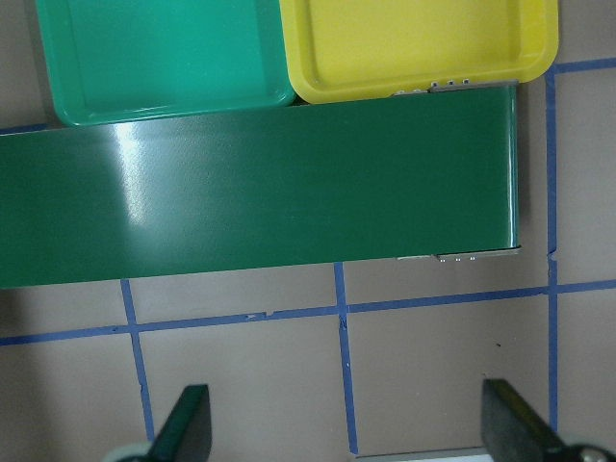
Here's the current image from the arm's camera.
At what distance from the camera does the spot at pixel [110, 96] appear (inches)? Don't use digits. Nineteen inches
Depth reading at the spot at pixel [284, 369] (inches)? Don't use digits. Twenty-one inches
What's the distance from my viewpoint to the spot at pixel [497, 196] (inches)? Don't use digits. Seventeen inches
